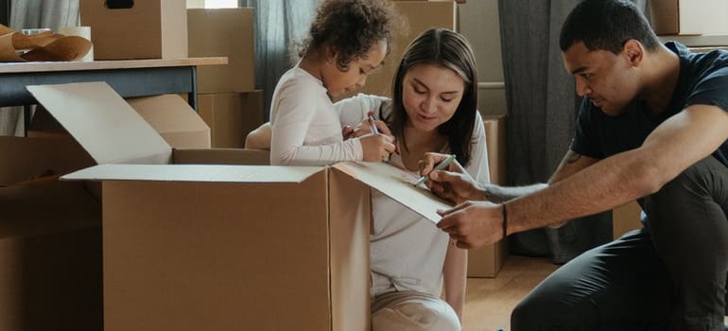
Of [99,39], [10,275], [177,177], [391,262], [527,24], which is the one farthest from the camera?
[527,24]

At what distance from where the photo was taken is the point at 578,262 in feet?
6.28

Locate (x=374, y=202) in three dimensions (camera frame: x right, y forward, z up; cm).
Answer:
(2, 185, -7)

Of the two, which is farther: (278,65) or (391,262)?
(278,65)

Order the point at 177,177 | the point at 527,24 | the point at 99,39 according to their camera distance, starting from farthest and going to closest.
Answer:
the point at 527,24, the point at 99,39, the point at 177,177

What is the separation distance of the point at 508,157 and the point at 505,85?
0.27 metres

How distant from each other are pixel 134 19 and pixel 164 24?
85 mm

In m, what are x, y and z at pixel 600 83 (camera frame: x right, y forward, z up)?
(0.45, 1.75, 0.15)

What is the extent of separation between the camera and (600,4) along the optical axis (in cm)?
174

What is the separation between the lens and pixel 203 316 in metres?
1.29

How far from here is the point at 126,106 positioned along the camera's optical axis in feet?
5.70

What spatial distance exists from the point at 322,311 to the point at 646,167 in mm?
570

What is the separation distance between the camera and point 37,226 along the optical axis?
5.25 ft

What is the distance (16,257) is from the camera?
1.52 m

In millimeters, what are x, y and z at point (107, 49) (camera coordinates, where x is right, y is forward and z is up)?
(-686, 2480, 309)

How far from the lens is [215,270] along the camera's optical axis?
128cm

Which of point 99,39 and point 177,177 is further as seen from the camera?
point 99,39

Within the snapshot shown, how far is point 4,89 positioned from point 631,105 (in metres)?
1.22

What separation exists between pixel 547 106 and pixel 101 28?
164 centimetres

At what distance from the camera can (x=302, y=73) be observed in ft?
5.93

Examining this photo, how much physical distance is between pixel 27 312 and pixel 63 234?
0.15 meters

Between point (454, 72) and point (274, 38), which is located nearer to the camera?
point (454, 72)

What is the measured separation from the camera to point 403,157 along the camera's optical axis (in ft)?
6.45
